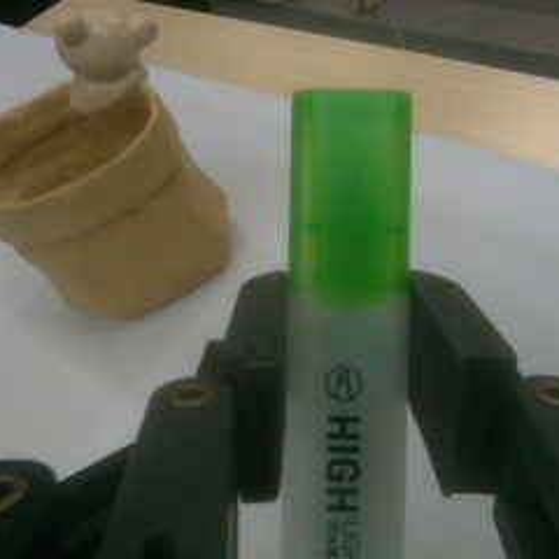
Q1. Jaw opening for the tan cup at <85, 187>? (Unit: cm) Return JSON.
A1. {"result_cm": 6.9}

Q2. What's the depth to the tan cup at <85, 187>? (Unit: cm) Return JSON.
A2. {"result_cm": 16.1}

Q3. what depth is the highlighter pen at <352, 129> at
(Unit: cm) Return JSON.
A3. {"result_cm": 9.1}

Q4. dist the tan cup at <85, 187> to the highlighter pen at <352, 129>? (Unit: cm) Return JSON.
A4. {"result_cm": 10.5}

